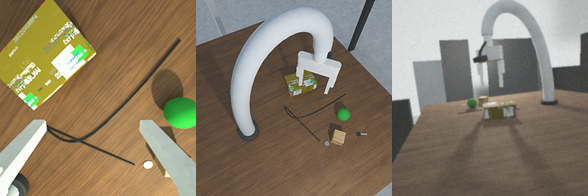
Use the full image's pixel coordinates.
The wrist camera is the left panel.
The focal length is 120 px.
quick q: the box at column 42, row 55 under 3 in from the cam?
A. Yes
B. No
B.
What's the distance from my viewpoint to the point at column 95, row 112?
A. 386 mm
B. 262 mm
B.
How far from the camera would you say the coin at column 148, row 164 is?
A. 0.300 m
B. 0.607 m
A.
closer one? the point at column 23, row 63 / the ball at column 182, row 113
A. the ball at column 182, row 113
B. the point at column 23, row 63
B.
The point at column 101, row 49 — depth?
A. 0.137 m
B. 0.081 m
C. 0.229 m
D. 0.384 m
C.
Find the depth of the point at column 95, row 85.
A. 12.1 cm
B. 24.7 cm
B.
